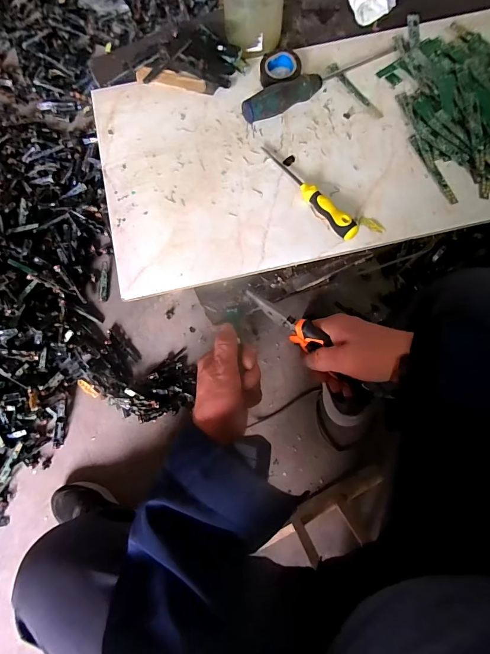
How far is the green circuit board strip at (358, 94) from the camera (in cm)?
43.6
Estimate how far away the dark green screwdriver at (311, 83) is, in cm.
42.3
